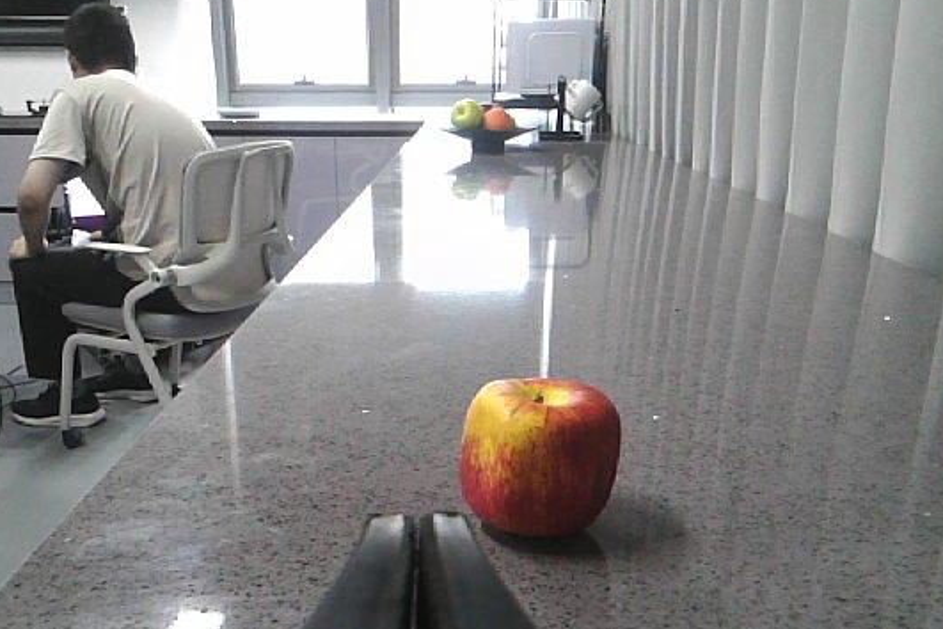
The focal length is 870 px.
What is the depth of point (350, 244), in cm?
110.5
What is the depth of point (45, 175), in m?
2.245
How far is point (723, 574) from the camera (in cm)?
36.7
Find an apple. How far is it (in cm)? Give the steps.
Location: (538, 434)
Endpoints: (460, 457), (618, 457)
Size in the image = 618 − 460 = 158 px
Real size ≈ 7.0 cm
Distance from the camera = focal length × real size / size in the image = 870 × 7.0 / 158 = 38.5 cm
